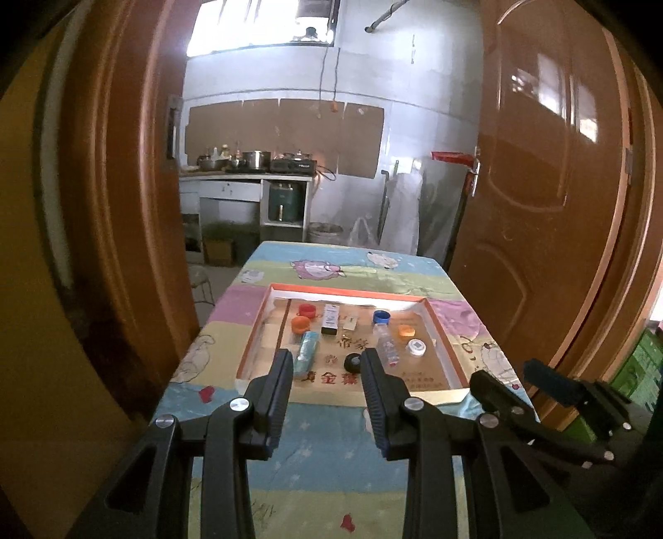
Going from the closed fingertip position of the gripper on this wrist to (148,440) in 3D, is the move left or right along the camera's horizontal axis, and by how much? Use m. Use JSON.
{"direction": "left", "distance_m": 0.055}

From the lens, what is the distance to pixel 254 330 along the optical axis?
0.35 meters

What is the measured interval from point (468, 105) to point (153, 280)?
2.65 metres

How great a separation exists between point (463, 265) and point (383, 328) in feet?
3.00

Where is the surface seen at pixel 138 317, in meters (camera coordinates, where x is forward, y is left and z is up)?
(0.233, 0.220, -0.032)

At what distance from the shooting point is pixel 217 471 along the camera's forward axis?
49mm

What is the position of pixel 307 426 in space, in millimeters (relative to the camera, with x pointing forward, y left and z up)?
(259, 24, -155)

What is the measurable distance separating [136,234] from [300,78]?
2227 millimetres

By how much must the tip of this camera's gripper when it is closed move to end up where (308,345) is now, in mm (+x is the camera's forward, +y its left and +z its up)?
(223, 28, -44)

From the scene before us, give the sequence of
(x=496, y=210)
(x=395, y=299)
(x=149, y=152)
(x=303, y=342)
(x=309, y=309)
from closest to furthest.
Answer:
(x=149, y=152)
(x=303, y=342)
(x=309, y=309)
(x=395, y=299)
(x=496, y=210)

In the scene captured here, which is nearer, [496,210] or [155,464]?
[155,464]

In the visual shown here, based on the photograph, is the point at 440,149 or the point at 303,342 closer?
the point at 303,342

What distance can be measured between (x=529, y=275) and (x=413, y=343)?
546mm

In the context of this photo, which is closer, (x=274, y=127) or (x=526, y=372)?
(x=526, y=372)

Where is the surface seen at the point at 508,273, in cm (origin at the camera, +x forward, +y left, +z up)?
(71.9, -61.8, 5.6)

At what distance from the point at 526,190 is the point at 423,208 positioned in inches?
47.15

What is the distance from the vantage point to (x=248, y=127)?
1811 millimetres

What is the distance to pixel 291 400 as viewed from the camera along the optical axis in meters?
0.28

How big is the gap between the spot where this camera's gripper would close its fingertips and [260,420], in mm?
61

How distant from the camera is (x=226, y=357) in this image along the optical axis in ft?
1.08

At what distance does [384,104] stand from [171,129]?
2144 millimetres

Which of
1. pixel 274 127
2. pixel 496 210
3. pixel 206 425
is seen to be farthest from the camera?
pixel 274 127

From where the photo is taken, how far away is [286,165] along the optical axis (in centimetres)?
153.6

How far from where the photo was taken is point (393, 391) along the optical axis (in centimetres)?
8.8

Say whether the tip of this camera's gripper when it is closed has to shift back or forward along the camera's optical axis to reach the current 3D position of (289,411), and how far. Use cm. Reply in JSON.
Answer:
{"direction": "forward", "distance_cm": 14.3}

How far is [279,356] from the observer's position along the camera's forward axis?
0.369 ft

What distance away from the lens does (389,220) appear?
1569 mm
